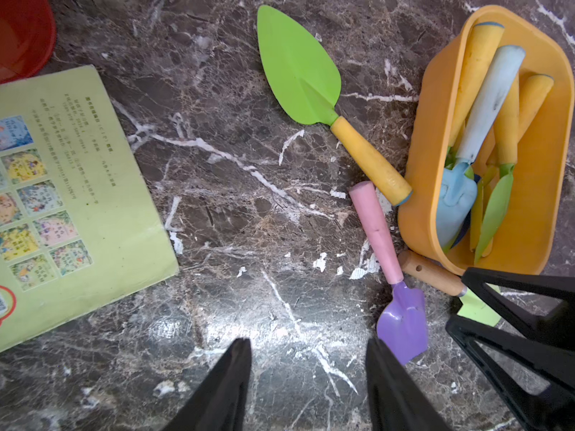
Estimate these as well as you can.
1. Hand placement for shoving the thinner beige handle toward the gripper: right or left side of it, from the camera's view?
right
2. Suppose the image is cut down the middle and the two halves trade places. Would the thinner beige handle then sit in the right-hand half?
no
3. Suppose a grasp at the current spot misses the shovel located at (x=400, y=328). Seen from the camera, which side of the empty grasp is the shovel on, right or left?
right
